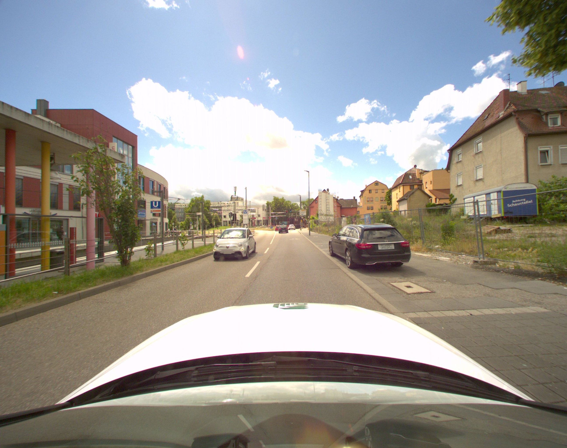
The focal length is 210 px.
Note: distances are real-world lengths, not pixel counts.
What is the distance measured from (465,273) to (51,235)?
14.2 meters

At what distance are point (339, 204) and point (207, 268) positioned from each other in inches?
2222

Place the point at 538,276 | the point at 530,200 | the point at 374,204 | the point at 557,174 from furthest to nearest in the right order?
the point at 374,204
the point at 557,174
the point at 530,200
the point at 538,276

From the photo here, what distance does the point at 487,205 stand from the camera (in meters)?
18.2

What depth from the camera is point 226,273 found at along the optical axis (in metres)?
6.93

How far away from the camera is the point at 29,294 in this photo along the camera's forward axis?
4.21 meters

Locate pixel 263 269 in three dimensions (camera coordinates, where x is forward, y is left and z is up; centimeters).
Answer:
(764, 87, -165)

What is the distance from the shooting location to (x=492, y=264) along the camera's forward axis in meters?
6.27

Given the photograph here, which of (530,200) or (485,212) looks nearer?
(530,200)

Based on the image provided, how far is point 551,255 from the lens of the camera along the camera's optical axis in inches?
186

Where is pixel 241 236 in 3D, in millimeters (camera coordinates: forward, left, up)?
(12827, 2782, -823)

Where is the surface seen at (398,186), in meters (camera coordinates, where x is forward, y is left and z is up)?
(61.05, -31.99, 10.17)

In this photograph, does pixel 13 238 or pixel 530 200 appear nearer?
pixel 13 238

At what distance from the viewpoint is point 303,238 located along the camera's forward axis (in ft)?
78.0

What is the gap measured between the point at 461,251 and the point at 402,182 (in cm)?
5625

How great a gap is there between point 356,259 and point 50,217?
11.1m

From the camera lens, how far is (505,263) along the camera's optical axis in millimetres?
5932

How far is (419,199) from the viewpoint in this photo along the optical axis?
110ft

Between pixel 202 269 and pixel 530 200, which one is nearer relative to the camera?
pixel 202 269

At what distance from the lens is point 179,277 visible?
644cm

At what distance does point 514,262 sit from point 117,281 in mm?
10475

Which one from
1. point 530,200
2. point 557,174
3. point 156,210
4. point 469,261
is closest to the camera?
point 469,261

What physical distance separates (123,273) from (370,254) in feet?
23.5
